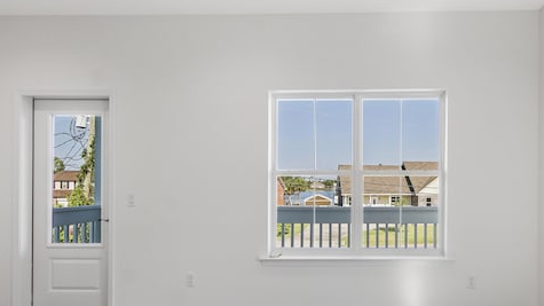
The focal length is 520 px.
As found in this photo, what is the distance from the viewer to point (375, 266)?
14.6 ft

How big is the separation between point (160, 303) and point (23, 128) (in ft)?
6.48

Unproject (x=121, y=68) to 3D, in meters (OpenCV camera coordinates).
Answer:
(-1.31, -0.74, 4.66)

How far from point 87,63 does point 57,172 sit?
1042 mm

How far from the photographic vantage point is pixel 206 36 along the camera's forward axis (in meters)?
4.62

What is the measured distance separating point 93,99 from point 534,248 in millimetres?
4077

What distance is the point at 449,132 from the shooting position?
4.43 m

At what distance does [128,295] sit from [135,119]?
153 centimetres

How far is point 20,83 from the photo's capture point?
472 cm

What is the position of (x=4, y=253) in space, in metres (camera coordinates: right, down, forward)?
(-2.37, 0.89, 4.66)

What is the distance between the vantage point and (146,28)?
4659mm

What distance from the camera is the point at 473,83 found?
4.42m

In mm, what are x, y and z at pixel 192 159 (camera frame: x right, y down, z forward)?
(-689, 62, 4588)

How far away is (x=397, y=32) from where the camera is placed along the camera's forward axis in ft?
14.7

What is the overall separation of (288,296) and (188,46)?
2.34 meters

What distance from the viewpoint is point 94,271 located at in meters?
4.79

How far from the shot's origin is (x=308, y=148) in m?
4.74

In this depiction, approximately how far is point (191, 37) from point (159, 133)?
34.9 inches
